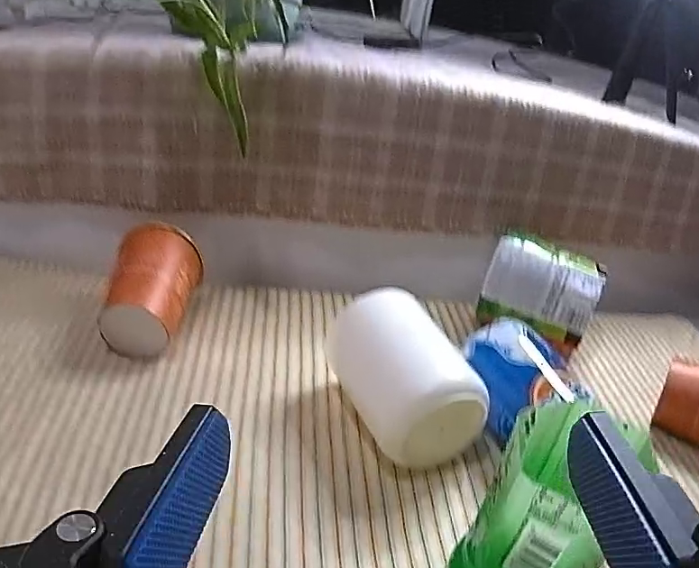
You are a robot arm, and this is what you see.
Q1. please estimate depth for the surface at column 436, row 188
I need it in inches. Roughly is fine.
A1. Approx. 19 inches

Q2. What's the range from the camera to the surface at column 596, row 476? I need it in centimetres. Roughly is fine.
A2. Approx. 9 centimetres

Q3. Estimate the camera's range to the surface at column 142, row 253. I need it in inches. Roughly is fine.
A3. Approx. 15 inches

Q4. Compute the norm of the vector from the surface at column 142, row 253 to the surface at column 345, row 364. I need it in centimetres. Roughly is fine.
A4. Approx. 17 centimetres

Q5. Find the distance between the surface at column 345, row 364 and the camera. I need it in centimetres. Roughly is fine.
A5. Approx. 34 centimetres

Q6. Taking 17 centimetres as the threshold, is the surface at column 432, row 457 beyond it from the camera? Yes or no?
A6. Yes

